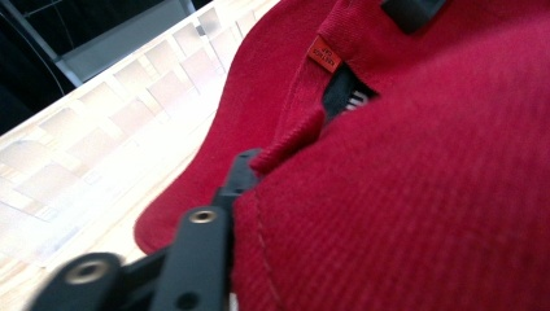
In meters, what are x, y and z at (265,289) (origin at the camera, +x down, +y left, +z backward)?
(0.030, 0.002, -0.063)

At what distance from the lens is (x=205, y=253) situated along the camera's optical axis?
68 mm

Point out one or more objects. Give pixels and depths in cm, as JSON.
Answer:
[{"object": "orange tag", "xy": [326, 53], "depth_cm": 15.4}]

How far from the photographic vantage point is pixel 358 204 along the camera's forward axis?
68 millimetres

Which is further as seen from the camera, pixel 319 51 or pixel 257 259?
pixel 319 51

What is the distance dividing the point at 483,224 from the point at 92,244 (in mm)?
266

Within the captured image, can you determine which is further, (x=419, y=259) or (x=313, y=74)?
(x=313, y=74)

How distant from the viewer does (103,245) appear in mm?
230

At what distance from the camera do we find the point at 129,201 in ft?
0.900

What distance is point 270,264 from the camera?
0.216ft

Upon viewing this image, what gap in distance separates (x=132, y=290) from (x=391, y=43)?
0.168 m

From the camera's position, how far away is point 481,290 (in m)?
0.048

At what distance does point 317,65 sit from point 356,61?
0.079 feet

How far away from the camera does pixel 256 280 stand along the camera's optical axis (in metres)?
0.065

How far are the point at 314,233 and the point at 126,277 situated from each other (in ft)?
0.156

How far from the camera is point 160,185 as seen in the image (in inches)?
11.41

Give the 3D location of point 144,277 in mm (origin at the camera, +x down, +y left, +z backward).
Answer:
(32, 34, -72)
